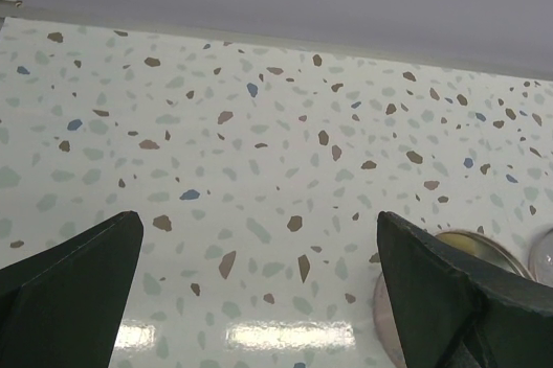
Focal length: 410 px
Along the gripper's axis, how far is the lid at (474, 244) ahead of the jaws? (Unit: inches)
4.5

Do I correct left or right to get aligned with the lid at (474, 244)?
right

